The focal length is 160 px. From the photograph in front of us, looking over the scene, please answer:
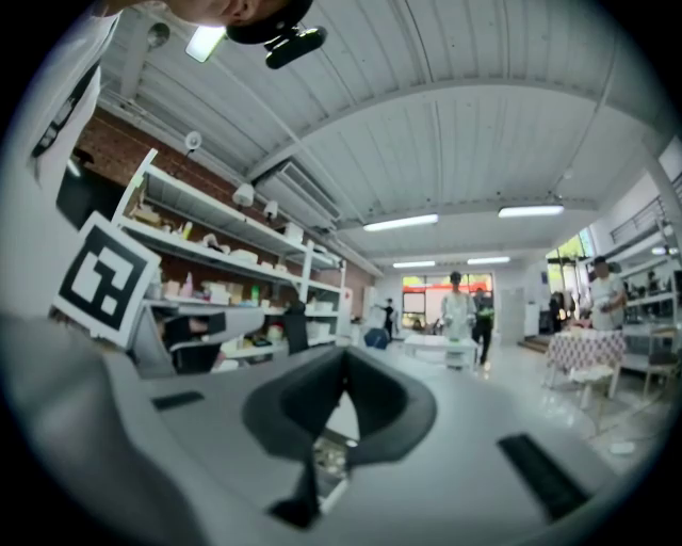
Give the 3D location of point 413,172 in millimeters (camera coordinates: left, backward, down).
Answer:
(-940, -1915, -1329)

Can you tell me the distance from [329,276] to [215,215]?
2.829m

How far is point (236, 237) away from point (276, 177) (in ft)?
3.085

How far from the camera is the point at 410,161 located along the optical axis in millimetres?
1757

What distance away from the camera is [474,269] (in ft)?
17.233

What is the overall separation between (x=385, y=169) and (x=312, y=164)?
0.996 meters

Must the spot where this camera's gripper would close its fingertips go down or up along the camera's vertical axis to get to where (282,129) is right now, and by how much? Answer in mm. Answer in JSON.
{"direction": "up", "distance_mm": 1653}

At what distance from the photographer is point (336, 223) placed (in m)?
3.508

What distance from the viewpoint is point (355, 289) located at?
213.93 inches

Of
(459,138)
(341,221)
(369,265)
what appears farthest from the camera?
(369,265)

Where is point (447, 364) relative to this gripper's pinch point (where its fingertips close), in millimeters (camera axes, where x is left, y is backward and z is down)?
(-1168, -1391, 1042)

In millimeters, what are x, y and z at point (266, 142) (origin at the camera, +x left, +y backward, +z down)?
(990, -1587, -1591)

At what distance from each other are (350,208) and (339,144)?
1.381 m

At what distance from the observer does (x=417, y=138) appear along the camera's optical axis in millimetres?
1415

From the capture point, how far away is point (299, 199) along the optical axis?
2.235m

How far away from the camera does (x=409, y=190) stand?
2281mm

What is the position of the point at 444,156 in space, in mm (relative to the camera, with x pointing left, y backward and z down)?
(-1232, -1560, -1399)

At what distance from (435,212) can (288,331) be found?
258.6 centimetres

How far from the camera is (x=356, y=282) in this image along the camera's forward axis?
5.541 meters

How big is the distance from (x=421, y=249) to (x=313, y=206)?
3.402m

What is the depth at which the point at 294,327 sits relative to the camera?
1.694 m

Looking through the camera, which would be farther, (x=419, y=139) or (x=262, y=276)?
(x=262, y=276)

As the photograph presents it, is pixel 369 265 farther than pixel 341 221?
Yes

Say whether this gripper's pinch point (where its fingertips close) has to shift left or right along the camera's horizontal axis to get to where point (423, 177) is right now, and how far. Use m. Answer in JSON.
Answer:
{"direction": "right", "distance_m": 1.120}

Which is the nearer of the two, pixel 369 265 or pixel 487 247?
pixel 487 247

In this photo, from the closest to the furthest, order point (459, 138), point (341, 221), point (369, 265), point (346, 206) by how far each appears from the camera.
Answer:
point (459, 138)
point (346, 206)
point (341, 221)
point (369, 265)

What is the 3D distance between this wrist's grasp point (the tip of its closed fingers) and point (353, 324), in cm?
416.7
